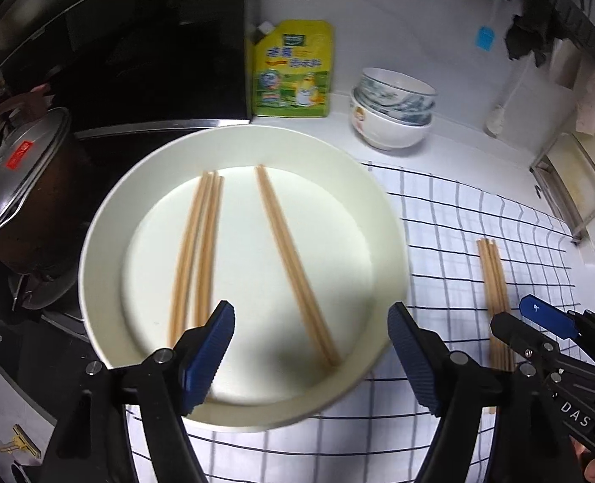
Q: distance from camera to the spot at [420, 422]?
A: 19.0 cm
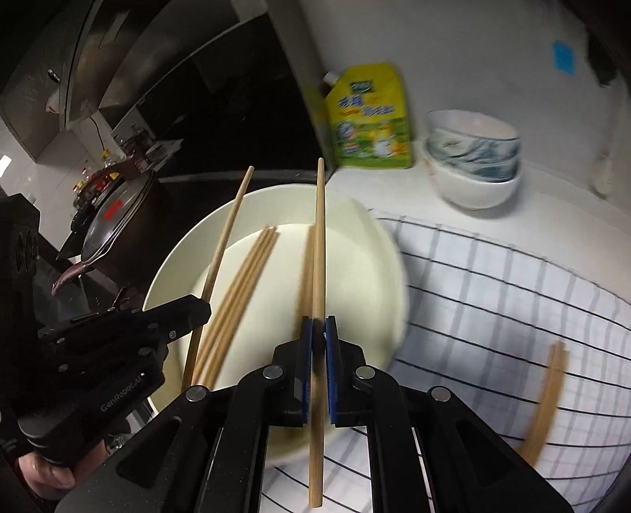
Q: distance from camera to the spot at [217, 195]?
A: 48.3 cm
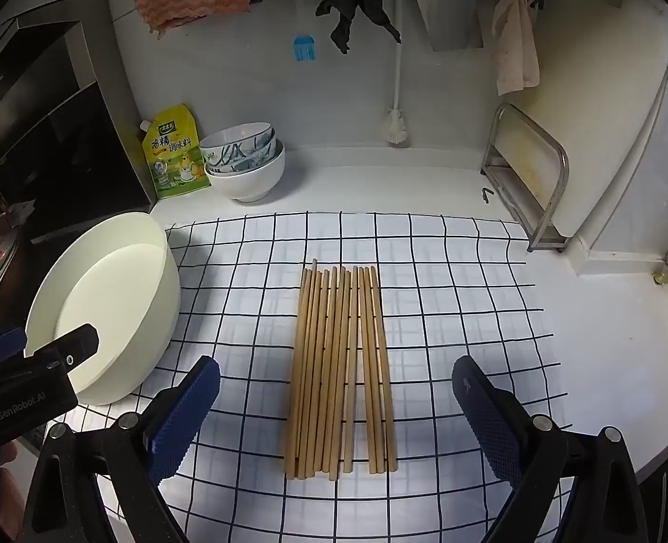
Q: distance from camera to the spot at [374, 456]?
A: 22.4 cm
